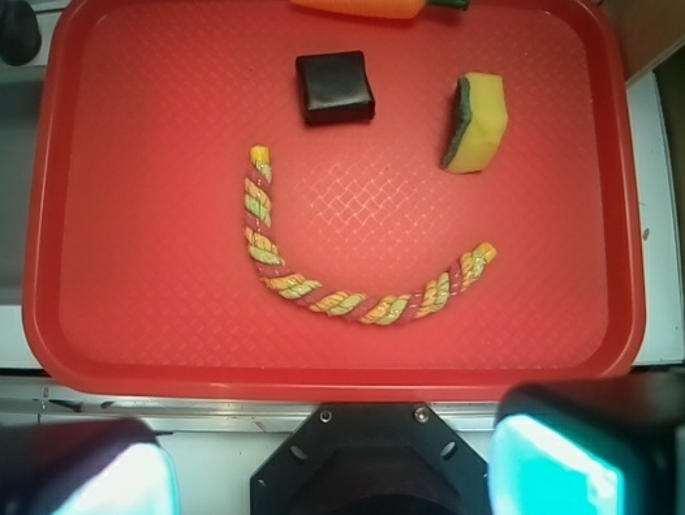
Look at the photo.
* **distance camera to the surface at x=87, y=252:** 29 centimeters
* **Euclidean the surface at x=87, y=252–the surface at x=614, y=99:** 38 centimeters
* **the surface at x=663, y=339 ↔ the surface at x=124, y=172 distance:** 40 centimeters
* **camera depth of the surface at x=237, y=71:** 31 centimeters
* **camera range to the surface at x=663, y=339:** 30 centimeters
